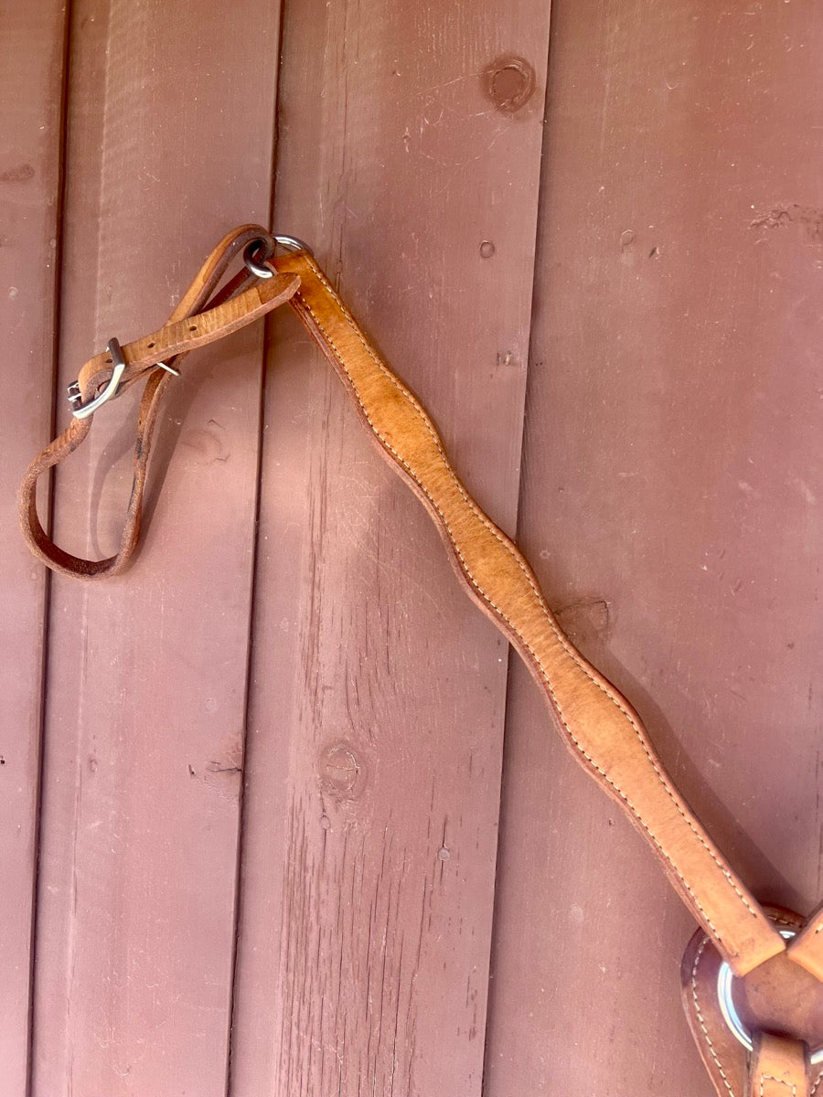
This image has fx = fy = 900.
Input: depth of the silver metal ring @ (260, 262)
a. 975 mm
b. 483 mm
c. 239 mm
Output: b
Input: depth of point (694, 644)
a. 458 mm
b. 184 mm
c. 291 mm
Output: a
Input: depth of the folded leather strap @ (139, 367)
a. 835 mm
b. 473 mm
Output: b
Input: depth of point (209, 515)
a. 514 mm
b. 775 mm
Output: a
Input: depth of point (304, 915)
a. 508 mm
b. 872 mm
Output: a
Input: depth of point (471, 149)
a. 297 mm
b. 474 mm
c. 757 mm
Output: b
